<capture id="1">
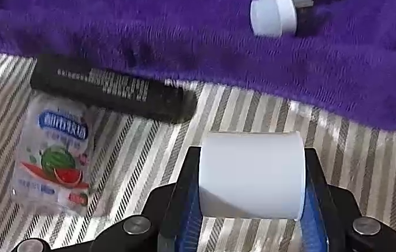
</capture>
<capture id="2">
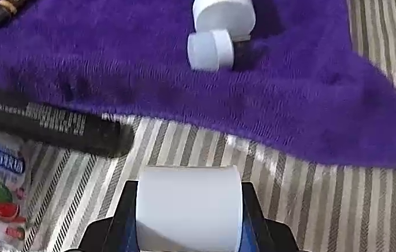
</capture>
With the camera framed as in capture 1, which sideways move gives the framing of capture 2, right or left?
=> right
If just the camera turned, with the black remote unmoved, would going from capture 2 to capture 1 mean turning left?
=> yes
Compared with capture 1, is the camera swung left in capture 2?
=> no
